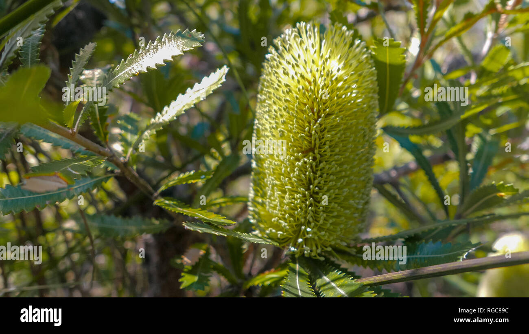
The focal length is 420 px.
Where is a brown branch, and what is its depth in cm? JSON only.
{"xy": [103, 153], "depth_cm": 24.7}
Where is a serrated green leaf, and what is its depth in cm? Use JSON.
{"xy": [409, 256], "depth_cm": 27.2}
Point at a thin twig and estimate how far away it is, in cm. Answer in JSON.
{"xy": [91, 243], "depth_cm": 29.8}
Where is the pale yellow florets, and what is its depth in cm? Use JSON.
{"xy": [315, 139], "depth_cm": 26.8}
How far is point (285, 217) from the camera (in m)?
0.282
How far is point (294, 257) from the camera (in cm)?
29.0
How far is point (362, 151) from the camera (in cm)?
27.9
